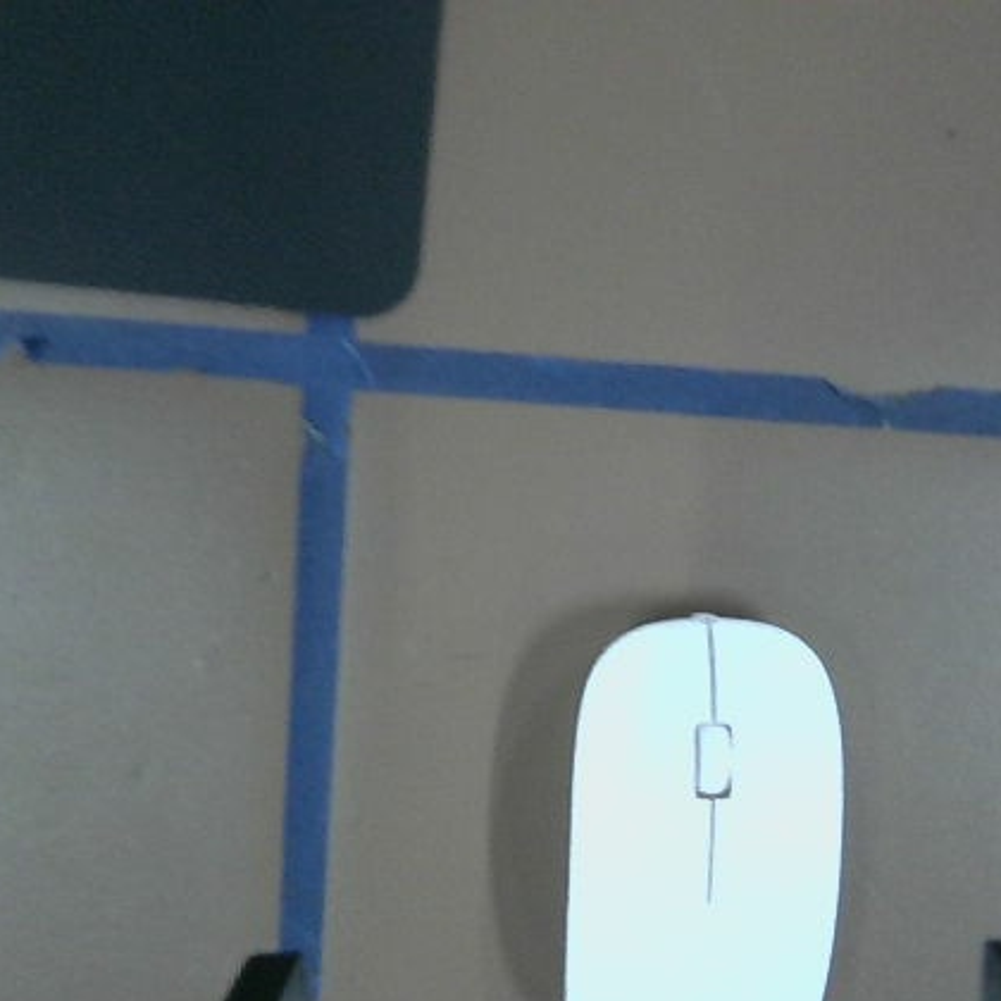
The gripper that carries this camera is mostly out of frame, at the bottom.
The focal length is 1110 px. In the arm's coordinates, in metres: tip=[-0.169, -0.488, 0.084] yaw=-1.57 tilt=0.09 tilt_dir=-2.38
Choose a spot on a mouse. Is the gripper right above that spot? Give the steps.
Mouse: at (706, 756)
Spot straight below the gripper: (591, 792)
Error right in the image ≈ 0.023 m
Error up in the image ≈ 0.007 m
Image right, in the arm's axes = (cos(yaw), sin(yaw)) = (cos(-1.57), sin(-1.57)) = (0.001, -1.000)
Image up, in the arm's axes = (-sin(yaw), cos(yaw)) = (1.000, 0.001)
Move = error right · image right + error up · image up = 0.023 · (0.001, -1.000) + 0.007 · (1.000, 0.001) = (0.007, -0.023) m
Goal = tip + move = (-0.169, -0.488) + (0.007, -0.023) = (-0.162, -0.511) m
Distance to move = √(0.007² + (-0.023)²) = 0.024 m
Lined up (within 0.02 m)? 0.024 ≥ 0.02, so no
